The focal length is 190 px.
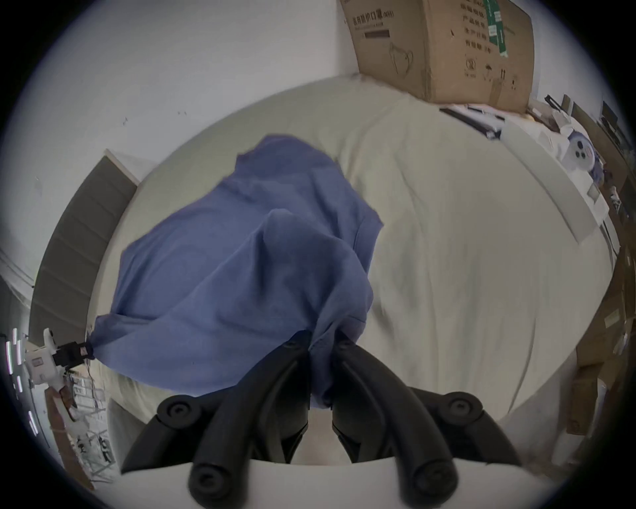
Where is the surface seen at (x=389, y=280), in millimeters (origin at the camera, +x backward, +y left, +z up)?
(-171, -69, -24)

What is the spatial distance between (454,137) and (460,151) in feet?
0.17

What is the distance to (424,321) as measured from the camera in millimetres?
145

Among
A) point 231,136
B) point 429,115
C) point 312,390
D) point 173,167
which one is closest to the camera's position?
point 312,390

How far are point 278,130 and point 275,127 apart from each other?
35 millimetres

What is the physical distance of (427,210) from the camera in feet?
0.64

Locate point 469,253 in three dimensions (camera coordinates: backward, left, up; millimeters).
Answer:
(-158, -161, 1)

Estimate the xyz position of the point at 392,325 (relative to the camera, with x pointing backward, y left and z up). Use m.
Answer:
(-0.152, -0.067, -0.063)

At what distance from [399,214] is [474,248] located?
0.10 meters

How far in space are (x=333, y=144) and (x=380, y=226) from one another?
7.54 inches

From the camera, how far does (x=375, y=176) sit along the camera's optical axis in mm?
237

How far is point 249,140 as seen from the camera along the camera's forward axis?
40.9 centimetres

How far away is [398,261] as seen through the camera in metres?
0.18

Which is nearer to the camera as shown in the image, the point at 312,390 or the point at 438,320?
the point at 312,390

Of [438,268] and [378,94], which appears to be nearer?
[438,268]

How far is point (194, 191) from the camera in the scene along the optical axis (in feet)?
1.20

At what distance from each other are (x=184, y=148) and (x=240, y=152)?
609 mm

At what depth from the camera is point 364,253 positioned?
18.6 centimetres

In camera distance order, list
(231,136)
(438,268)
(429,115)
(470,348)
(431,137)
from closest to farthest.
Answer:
(470,348) → (438,268) → (431,137) → (429,115) → (231,136)

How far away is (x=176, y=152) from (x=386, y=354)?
1159 millimetres

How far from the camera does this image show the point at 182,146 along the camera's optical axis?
73.6cm

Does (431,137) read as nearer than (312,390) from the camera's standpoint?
No

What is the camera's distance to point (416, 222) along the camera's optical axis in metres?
0.19
